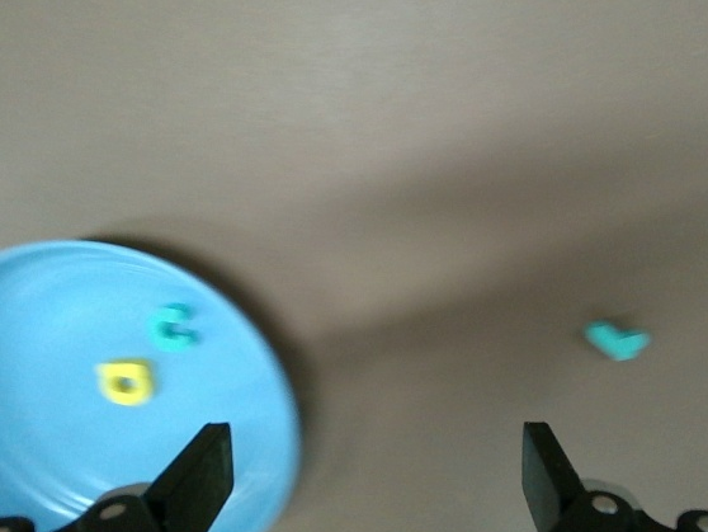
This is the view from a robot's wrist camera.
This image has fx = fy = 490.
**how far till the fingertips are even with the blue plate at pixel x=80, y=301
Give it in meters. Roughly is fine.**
0.09 m.

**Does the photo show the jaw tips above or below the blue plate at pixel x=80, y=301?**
Below.

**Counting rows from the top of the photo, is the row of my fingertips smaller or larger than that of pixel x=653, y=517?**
Smaller.

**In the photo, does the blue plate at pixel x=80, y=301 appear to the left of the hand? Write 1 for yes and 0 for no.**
1

